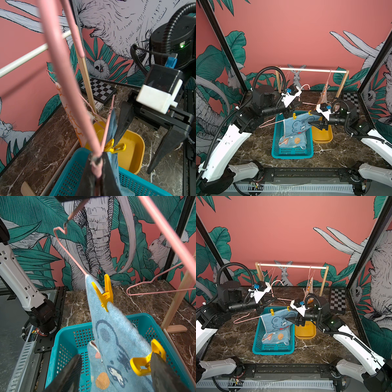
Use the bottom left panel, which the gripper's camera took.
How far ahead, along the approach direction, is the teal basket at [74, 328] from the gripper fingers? 23.1 cm.
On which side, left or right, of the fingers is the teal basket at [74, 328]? Left.
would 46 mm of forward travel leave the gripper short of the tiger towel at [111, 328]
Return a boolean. True
